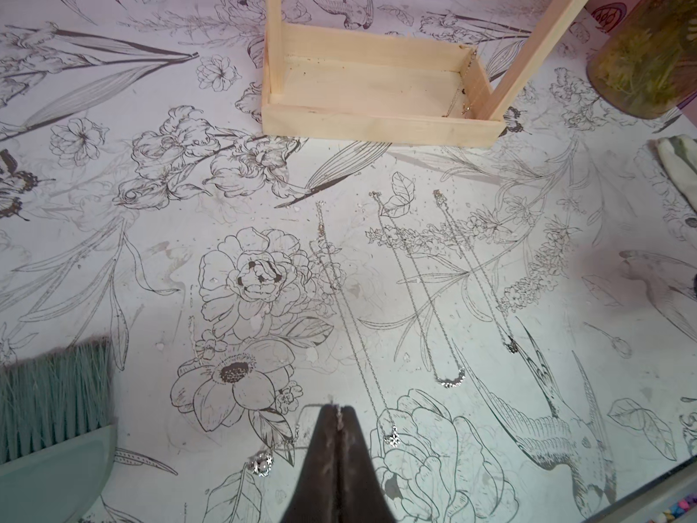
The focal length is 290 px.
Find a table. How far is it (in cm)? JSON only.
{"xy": [569, 280], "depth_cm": 33.4}
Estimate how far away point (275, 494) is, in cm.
21.9
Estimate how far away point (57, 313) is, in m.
0.244
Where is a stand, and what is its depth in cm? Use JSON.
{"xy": [381, 121], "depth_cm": 34.8}
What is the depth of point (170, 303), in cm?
26.1
